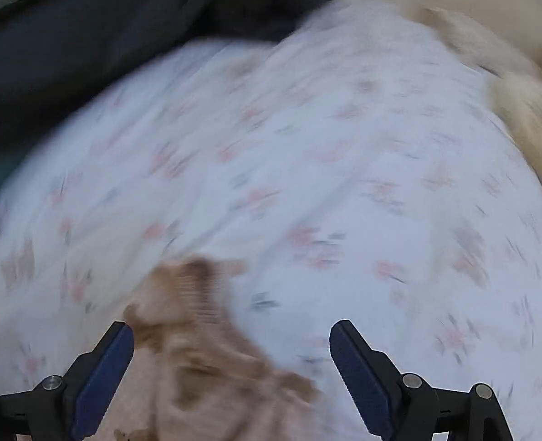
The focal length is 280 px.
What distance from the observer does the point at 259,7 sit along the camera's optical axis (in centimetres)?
44.3

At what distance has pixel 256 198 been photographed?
0.863 ft

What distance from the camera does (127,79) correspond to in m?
0.343

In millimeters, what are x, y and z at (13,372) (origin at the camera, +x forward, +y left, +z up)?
(155, 249, -145)

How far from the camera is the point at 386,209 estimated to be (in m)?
0.272

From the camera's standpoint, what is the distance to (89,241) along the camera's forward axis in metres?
0.226

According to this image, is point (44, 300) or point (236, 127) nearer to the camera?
point (44, 300)

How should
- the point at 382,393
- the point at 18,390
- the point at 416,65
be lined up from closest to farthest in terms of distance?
the point at 382,393
the point at 18,390
the point at 416,65

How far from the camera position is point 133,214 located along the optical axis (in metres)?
0.244

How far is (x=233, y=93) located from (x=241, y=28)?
19.7 centimetres

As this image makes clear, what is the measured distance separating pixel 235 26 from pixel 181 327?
1.668 ft

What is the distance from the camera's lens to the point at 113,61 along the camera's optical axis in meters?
0.296

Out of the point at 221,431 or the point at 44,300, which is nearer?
the point at 221,431

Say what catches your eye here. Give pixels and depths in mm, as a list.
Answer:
- pants (207, 407): 158 mm

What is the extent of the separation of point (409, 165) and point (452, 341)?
0.674 feet

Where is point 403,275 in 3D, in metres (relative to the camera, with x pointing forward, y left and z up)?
(0.232, -0.122, -0.046)

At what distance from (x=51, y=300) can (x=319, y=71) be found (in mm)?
491

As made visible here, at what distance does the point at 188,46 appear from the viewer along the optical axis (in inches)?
16.73
